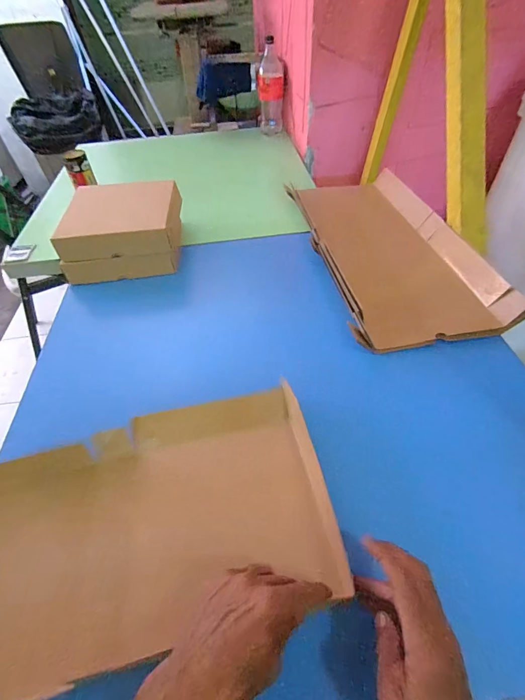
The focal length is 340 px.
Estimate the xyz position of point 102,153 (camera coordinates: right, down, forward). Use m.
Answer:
(-0.628, -0.772, 1.341)

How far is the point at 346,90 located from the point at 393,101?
0.154 meters

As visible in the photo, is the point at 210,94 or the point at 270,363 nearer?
the point at 270,363

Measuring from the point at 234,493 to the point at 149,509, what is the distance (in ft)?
0.350

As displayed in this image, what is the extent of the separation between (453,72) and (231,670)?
3.119ft

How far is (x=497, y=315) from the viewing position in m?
0.587

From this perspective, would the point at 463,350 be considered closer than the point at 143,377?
Yes

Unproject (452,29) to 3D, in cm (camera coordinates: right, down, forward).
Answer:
(36.8, -61.8, 66.1)

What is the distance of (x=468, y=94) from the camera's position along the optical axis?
0.642 m

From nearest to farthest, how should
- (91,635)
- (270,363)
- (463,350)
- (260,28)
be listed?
(91,635) → (463,350) → (270,363) → (260,28)

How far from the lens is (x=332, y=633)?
34.2 centimetres

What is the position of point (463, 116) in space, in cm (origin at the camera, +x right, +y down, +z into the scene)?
(38.4, -44.5, 65.1)

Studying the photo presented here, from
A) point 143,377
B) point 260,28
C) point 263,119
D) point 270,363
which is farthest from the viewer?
point 260,28

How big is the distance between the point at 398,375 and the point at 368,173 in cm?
69.6

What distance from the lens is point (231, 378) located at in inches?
35.04

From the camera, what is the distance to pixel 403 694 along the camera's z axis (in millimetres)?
250

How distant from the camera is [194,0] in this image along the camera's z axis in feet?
4.582

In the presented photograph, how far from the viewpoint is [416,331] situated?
701 millimetres

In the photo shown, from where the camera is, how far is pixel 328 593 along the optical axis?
330mm

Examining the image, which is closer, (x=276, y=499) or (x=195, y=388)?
(x=276, y=499)

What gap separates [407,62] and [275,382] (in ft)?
2.881

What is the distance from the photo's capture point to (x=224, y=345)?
89.8cm

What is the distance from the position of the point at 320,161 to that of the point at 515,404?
0.942m
